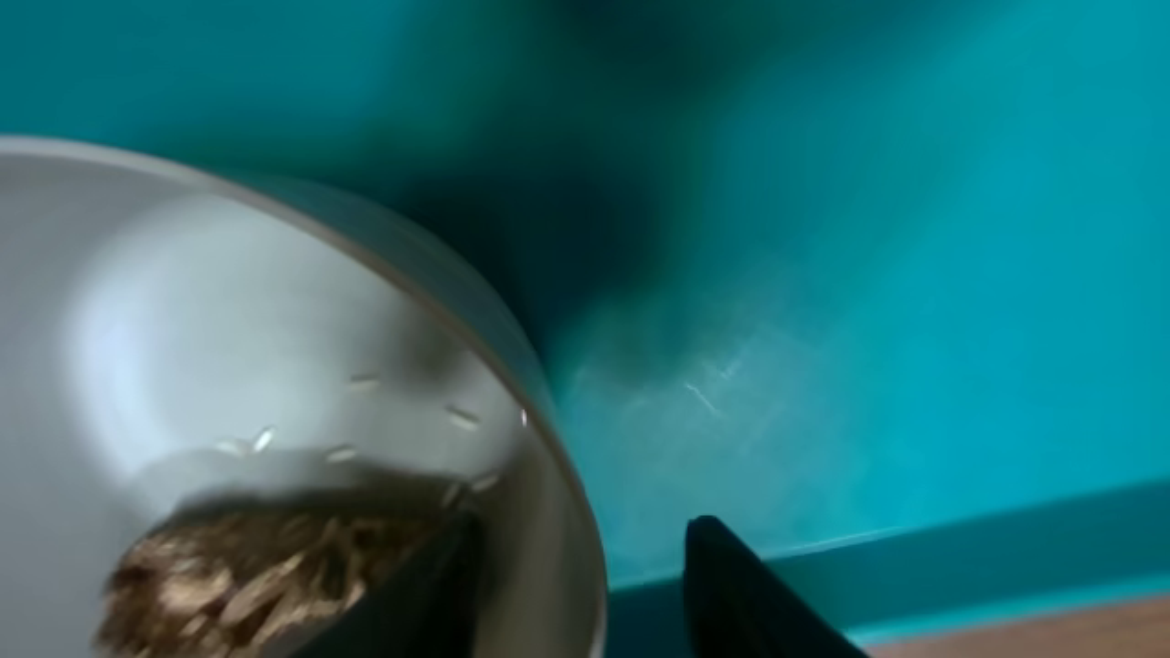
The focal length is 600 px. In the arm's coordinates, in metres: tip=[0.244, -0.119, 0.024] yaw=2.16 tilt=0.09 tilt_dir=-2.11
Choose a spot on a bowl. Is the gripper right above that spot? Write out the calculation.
Bowl: pixel (262, 346)
Spot straight below the gripper: (588, 436)
Error right in the picture ≈ -0.063 m
Error up in the picture ≈ 0.021 m
Picture right, in the arm's axes = (cos(yaw), sin(yaw)) = (cos(2.16), sin(2.16)) = (-0.556, 0.831)
Picture up, in the arm's axes = (-sin(yaw), cos(yaw)) = (-0.831, -0.556)
Move = error right · picture right + error up · picture up = -0.063 · (-0.556, 0.831) + 0.021 · (-0.831, -0.556) = (0.018, -0.064) m
New position = tip + move = (0.244, -0.119) + (0.018, -0.064) = (0.262, -0.183) m
Length of the move = √(0.018² + (-0.064)²) = 0.066 m
Lined up (within 0.02 m)? 0.066 ≥ 0.02, so no
